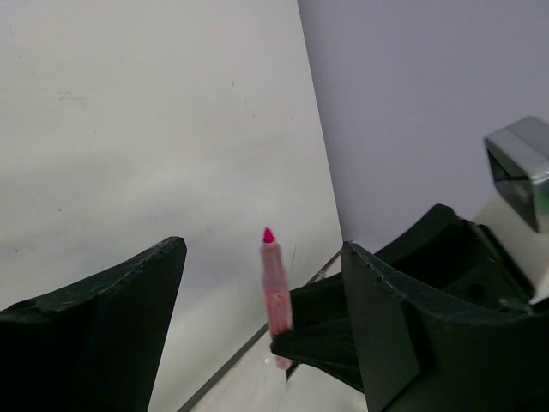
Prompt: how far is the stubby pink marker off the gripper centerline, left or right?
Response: 7 mm right

